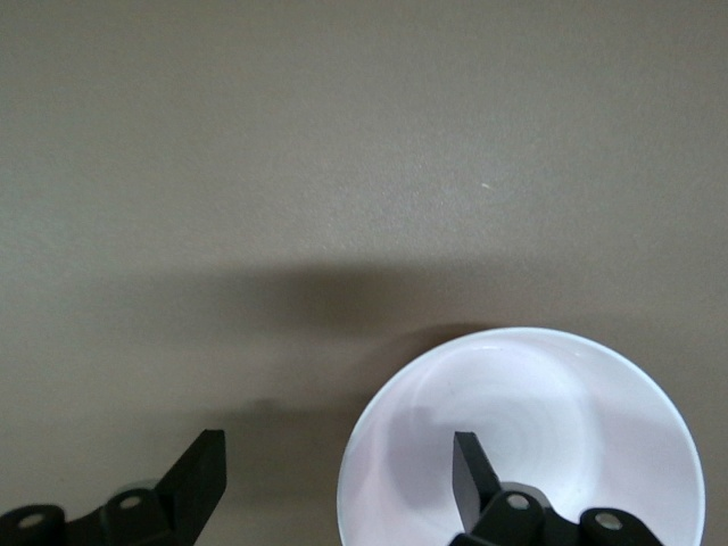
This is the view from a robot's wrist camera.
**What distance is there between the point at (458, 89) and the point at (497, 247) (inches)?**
Roughly 2.6 inches

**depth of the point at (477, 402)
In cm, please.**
Roughly 18.6 centimeters

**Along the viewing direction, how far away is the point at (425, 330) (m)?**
Roughly 0.188 meters

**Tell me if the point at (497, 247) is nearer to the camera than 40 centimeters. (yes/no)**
Yes

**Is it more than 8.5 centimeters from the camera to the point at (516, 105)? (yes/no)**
Yes

